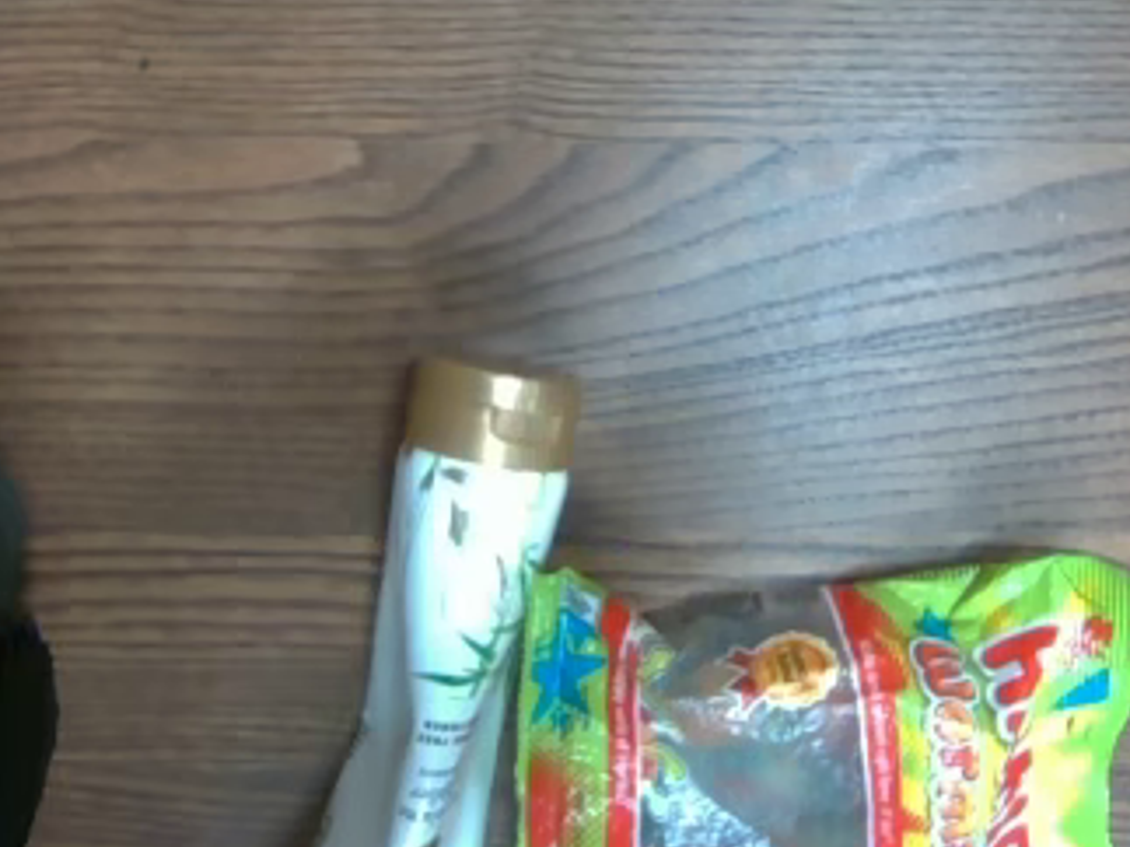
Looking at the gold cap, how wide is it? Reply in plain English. That'd be about 2.7 centimeters.
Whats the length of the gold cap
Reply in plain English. Around 4.5 centimeters, longest side.
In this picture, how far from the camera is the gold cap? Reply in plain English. The camera is 30.3 centimeters from the gold cap.
